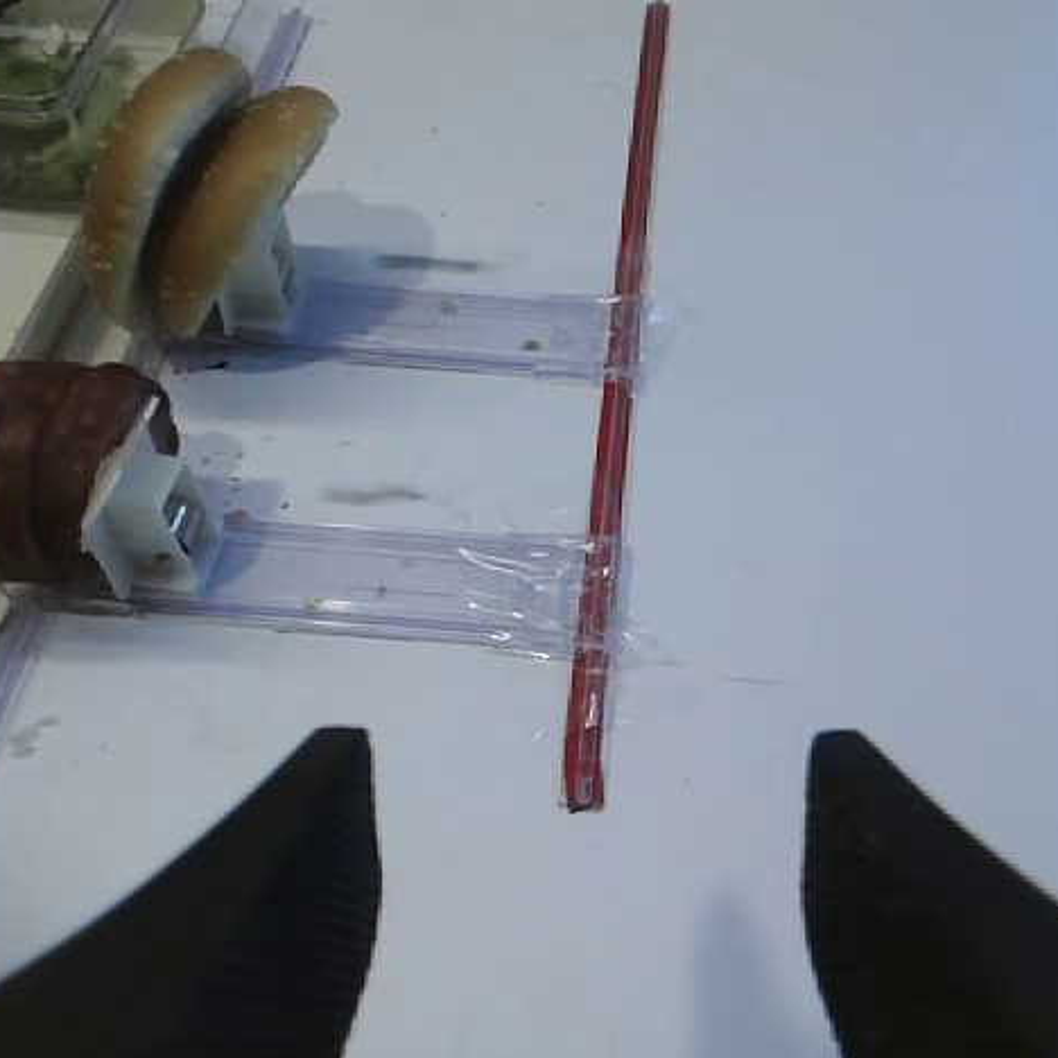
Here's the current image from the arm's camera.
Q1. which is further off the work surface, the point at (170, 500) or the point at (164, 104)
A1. The point at (164, 104)

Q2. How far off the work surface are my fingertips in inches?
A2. Around 6.6 in

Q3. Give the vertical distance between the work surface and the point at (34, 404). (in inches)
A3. Around 2.4 in

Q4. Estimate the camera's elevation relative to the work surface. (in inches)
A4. Around 11.2 in

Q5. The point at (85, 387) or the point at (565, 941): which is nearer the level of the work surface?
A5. The point at (565, 941)

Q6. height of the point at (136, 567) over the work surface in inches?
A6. Around 0.7 in

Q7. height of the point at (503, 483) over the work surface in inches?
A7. Around 0.0 in

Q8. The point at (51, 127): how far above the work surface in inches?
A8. Around 1.2 in

